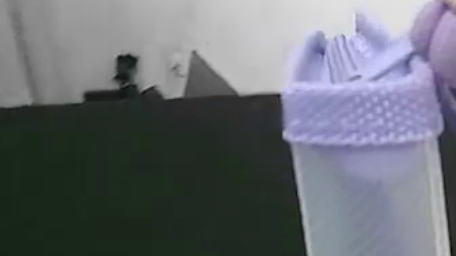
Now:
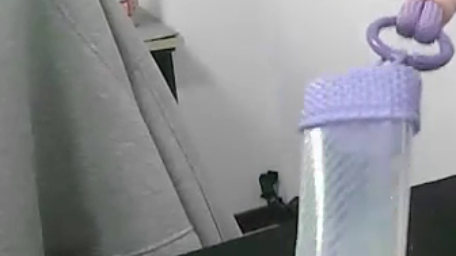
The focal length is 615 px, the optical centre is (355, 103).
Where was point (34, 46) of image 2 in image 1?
out of view
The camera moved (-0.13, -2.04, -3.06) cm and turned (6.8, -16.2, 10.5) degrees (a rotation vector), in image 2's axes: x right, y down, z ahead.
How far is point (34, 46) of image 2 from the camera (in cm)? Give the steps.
Same point in image 1: out of view, so can't triangulate
Depth by eye ~ 57.8 cm
